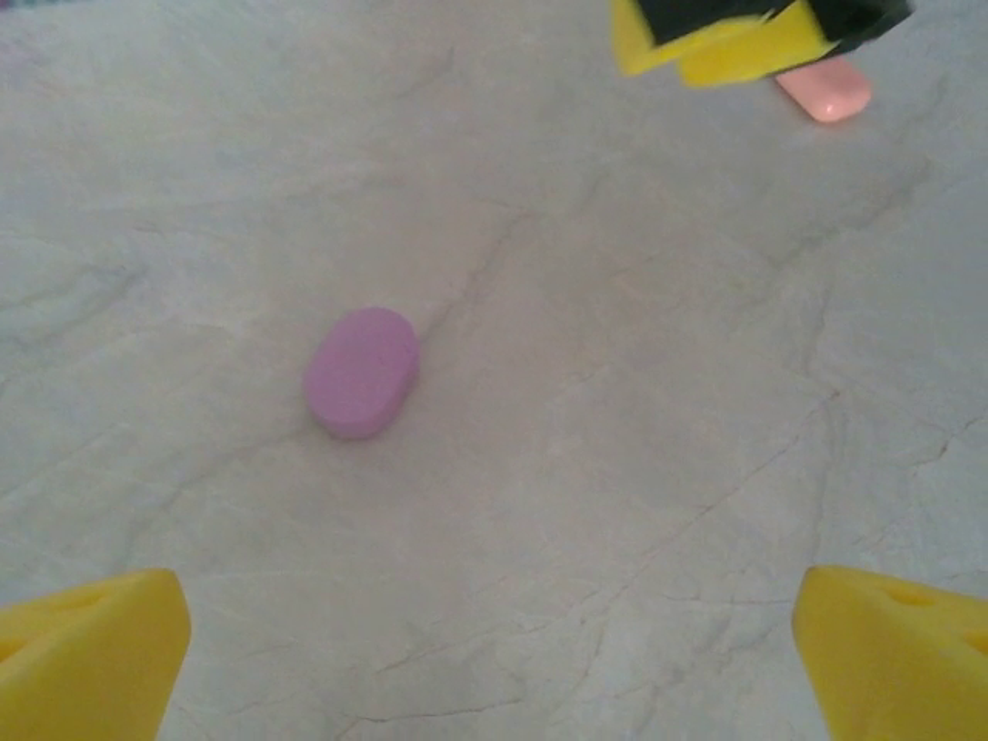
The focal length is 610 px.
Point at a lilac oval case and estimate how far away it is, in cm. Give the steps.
Pixel: (362, 371)
Edge pixels: (330, 430), (396, 313)
Size in pixels = sqrt((396 - 330)^2 + (430 - 313)^2) = 134 px
Physical size ≈ 6.0 cm
Depth = focal length * physical size / size in pixels = 610 * 6.0 / 134 = 27.3 cm
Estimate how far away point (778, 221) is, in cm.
35.1
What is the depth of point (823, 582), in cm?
8.9
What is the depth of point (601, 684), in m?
0.23
